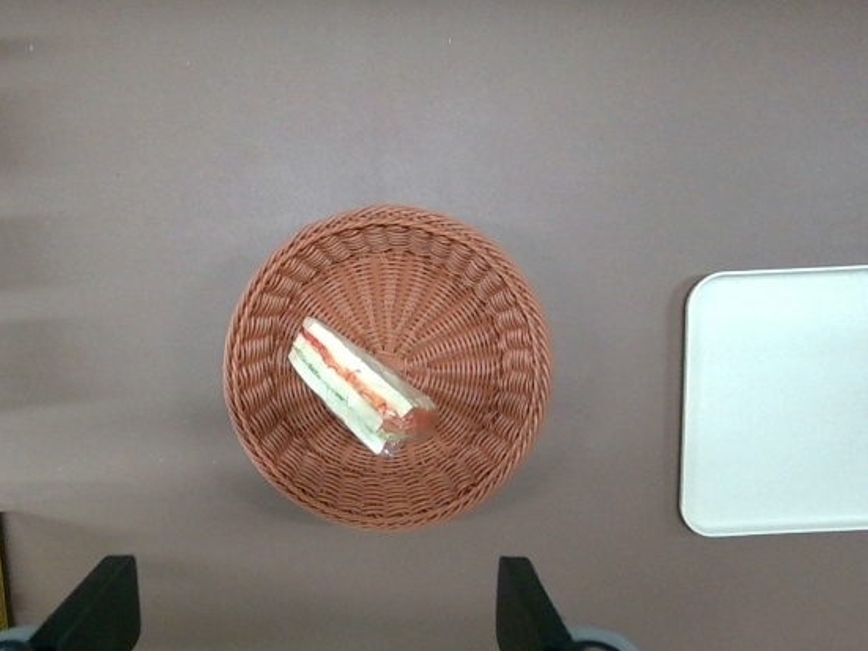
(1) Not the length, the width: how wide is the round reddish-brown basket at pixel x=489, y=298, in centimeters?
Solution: 29.2 centimeters wide.
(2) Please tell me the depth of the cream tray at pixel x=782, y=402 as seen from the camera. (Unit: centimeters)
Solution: The cream tray at pixel x=782, y=402 sits about 59.7 centimeters away.
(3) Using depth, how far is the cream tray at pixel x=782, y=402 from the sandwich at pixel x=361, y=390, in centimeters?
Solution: It comes to 42.4 centimeters.
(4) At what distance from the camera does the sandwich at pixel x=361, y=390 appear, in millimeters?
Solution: Around 501 millimeters.
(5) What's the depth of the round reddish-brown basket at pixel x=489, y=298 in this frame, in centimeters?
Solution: The depth is 56.9 centimeters.
